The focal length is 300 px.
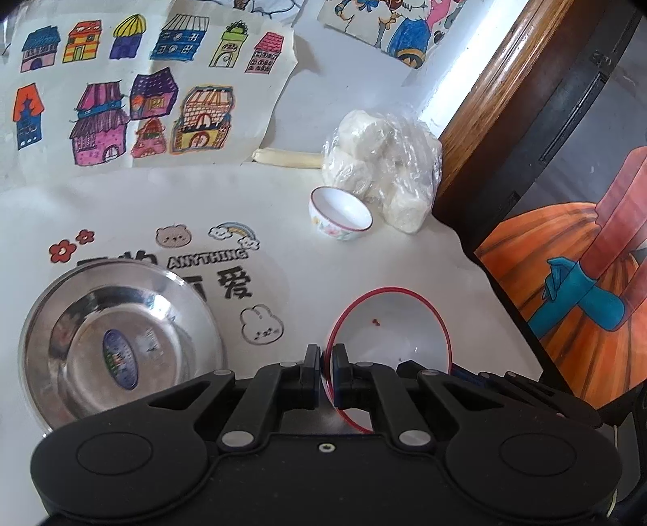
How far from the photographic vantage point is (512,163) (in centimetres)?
63.2

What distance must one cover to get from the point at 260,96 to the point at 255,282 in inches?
10.52

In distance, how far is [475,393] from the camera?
78 millimetres

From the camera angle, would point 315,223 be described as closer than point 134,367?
No

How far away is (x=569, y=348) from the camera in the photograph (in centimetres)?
59.0

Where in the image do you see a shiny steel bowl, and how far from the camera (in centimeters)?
(117, 347), 19.0 centimeters

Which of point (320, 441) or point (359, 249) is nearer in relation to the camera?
point (320, 441)

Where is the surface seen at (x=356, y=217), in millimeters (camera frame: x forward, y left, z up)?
(425, -43, 87)

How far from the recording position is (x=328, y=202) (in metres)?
0.427

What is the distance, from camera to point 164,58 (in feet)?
0.786

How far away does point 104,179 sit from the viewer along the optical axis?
290 millimetres

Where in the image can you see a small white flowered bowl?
(339, 218)

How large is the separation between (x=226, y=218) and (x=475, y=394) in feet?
1.084

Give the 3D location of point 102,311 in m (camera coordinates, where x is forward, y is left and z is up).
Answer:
(0.196, 0.182, -0.027)

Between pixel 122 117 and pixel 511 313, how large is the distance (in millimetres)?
936

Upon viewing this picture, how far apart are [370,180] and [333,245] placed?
14.2 cm

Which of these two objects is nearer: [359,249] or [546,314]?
[359,249]

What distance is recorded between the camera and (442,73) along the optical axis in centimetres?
48.8

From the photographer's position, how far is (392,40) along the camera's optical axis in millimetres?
373
